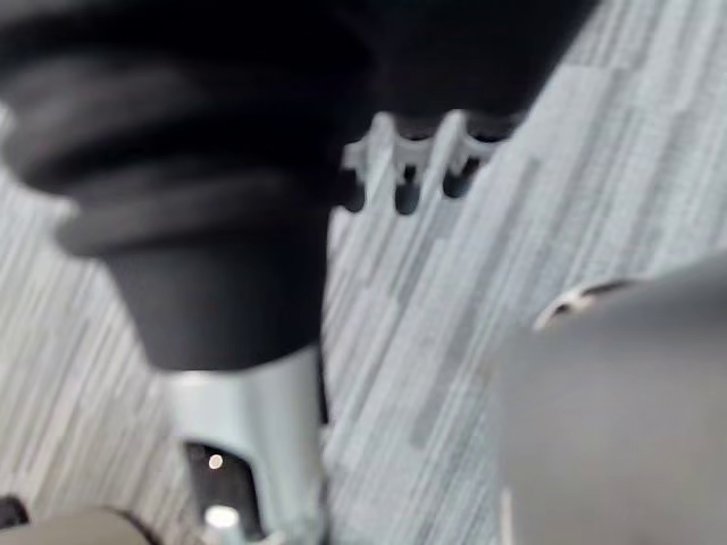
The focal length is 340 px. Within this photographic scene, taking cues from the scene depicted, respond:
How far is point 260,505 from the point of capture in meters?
0.065

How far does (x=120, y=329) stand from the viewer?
1055 millimetres

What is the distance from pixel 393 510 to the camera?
569 millimetres

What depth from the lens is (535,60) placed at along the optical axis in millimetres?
64

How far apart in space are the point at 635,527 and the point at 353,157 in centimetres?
17.9

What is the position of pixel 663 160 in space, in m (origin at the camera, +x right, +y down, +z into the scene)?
(0.473, -0.189, 0.516)

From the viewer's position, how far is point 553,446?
16.5 centimetres

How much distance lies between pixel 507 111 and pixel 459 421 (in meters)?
0.563

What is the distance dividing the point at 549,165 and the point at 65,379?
1.515m

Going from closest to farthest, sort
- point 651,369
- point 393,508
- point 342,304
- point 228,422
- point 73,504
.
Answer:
point 228,422, point 651,369, point 393,508, point 342,304, point 73,504

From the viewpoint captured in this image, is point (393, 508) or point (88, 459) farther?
point (88, 459)

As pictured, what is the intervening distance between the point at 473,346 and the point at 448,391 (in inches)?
3.38

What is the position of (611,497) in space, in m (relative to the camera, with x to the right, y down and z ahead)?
(0.109, 0.090, 0.143)

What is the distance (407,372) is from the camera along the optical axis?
61.6 cm

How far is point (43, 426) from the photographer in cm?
113.7

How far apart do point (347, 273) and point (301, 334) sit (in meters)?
0.672

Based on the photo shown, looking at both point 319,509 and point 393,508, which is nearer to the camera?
point 319,509

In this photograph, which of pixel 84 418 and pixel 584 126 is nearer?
pixel 584 126

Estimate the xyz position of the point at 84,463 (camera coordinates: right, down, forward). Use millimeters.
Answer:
(-782, 520, 979)

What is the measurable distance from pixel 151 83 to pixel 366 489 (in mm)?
679

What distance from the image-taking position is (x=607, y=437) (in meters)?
0.148

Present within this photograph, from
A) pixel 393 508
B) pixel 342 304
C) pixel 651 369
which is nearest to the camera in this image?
pixel 651 369

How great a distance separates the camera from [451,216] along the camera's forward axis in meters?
0.653
